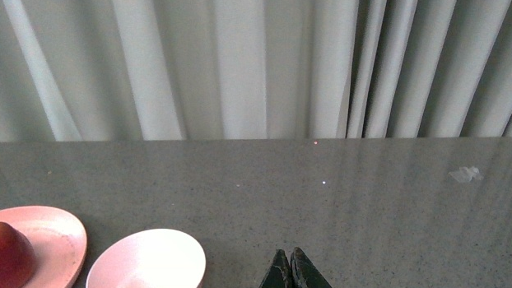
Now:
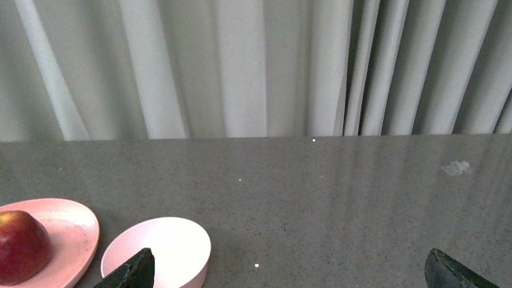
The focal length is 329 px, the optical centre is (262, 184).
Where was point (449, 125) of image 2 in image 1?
[457, 127]
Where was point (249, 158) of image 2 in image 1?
[248, 162]
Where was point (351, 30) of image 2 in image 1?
[356, 28]
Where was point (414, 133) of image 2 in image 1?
[420, 136]
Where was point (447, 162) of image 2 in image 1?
[455, 167]
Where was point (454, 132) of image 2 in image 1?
[462, 135]
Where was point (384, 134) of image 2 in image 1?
[388, 136]
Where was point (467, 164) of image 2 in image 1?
[476, 169]
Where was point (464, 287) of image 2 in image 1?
on the gripper
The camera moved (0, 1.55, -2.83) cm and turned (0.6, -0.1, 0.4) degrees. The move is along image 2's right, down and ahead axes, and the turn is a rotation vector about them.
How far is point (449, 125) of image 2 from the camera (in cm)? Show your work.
Match in image 1: (457, 127)
Lens distortion: small
Without the rotation = (457, 127) rotated by (-0.6, 0.1, -0.4) degrees = (457, 129)
Shift in x = 457 - 449 = 8 px, too small to triangulate
Depth by eye ~ 70.3 cm
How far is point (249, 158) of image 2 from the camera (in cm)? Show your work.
Match in image 1: (248, 162)
Lens distortion: small
Without the rotation = (248, 162) rotated by (-0.6, 0.1, -0.4) degrees = (248, 166)
Shift in y = 166 - 158 = 8 px, too small to triangulate
Depth by eye ~ 64.9 cm
